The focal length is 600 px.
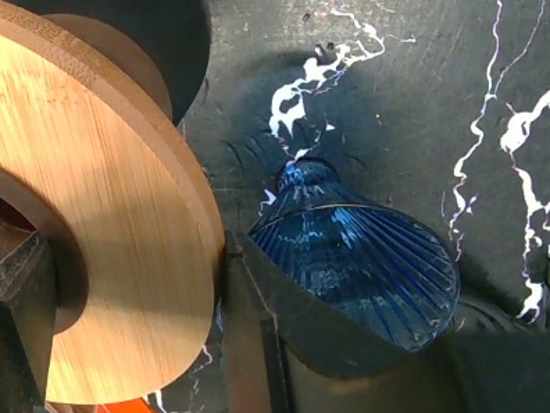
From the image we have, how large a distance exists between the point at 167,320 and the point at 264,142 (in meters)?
0.169

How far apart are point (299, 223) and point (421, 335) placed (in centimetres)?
8.8

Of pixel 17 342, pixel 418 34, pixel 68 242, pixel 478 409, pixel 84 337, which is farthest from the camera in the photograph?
pixel 418 34

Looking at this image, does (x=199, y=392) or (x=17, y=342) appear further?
(x=199, y=392)

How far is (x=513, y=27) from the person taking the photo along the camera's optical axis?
26.8 cm

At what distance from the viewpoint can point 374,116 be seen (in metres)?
0.290

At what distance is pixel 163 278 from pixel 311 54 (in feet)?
0.553

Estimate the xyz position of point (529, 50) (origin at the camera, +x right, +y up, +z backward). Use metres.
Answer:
(0.107, 0.067, -0.276)

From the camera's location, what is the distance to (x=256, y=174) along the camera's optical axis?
0.306m

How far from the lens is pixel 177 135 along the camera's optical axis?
0.382 ft

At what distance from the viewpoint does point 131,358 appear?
0.148 m

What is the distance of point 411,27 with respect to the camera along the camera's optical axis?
266 millimetres

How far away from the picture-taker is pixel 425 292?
0.268 m

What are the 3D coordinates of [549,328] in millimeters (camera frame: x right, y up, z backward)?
(146, -66, -359)

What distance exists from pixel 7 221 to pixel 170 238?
56 mm

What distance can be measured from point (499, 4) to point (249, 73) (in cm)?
10.6

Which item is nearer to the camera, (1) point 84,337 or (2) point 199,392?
(1) point 84,337

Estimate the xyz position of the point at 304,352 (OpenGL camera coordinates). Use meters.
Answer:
(0.003, -0.018, -0.075)

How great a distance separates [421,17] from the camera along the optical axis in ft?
0.864

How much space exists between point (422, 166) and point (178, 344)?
0.197 m

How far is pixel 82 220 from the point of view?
12.1 cm

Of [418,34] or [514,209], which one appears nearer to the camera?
[418,34]

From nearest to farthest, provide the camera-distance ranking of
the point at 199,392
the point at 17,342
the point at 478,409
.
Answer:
the point at 478,409
the point at 17,342
the point at 199,392
